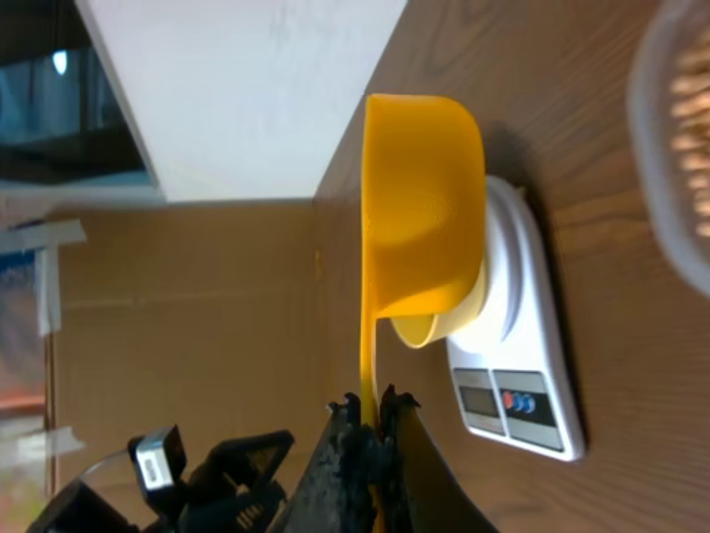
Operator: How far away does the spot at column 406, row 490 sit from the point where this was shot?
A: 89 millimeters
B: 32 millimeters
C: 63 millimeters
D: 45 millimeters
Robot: C
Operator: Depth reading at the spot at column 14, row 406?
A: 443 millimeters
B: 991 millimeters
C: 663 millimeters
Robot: B
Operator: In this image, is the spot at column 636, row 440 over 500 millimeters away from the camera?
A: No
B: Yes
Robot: A
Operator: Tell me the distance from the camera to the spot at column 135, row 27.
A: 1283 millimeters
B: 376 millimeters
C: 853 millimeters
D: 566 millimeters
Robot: D
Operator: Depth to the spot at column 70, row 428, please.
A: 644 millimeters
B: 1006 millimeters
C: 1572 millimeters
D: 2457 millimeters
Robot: B
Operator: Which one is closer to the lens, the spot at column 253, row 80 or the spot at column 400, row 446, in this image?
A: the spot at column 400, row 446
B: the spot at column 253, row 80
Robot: A
